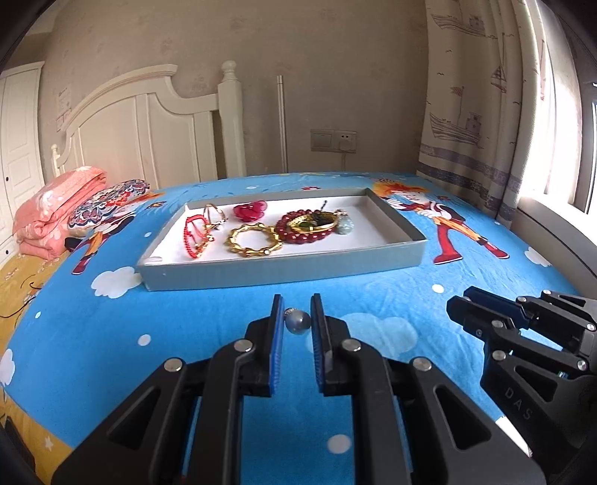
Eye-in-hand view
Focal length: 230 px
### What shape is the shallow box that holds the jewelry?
Rectangular

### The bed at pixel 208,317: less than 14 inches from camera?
yes

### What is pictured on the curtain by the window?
Sailing ships

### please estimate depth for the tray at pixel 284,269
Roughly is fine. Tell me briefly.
Looks like 8 inches.

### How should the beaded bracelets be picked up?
Gently, without pulling on the strands

